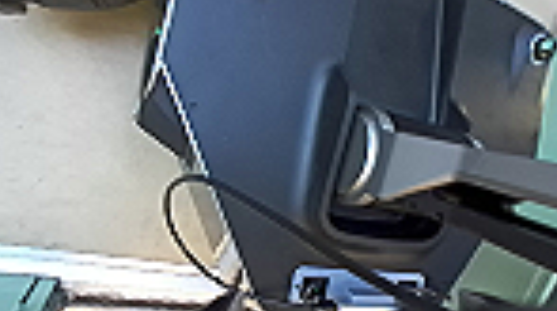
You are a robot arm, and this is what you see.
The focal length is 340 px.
Order pixel column 115, row 123 and pixel column 308, row 172 by distance to the camera: which is closest?

Pixel column 308, row 172

So how far is pixel column 551, row 9 from pixel column 81, row 210, in cm?

137.2 centimetres

How far from the camera would you say pixel column 551, row 9 is, in cm?

101.0 centimetres

Looking at this photo, what's the depth of pixel column 81, row 210, in cm?

68.2 centimetres

Check which of pixel column 217, row 309 and pixel column 111, row 13 is farther from the camera.

Pixel column 111, row 13

Can you tell how far pixel column 115, row 229 is from the camera, in cm?

70.6 centimetres

